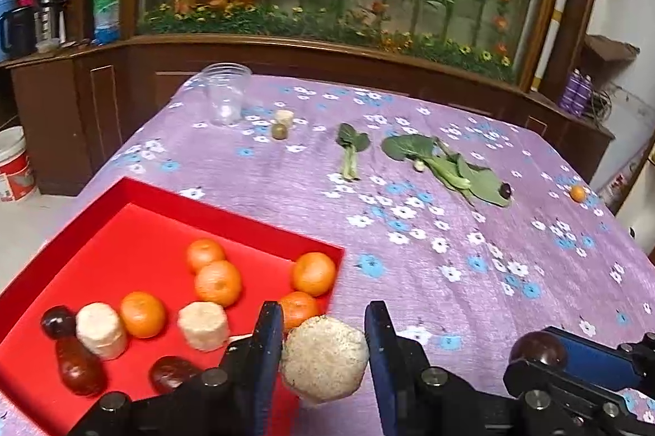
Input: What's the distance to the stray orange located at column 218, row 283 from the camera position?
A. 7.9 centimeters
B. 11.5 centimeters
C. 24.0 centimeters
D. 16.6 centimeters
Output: C
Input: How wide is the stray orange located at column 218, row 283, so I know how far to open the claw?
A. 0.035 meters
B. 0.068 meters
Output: A
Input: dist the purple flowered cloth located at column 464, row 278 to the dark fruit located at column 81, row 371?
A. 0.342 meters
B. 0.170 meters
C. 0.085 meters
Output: A
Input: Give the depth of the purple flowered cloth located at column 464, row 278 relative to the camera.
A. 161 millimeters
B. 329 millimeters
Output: B
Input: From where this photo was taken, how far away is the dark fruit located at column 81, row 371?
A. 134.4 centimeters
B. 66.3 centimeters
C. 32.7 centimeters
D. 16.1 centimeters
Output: D
